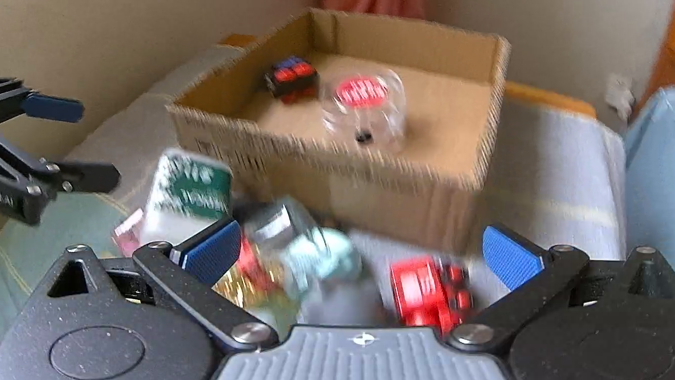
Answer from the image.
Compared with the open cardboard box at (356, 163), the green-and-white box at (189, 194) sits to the left in the photo.
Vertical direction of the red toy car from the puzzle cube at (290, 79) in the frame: down
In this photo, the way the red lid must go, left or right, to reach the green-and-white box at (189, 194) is left.
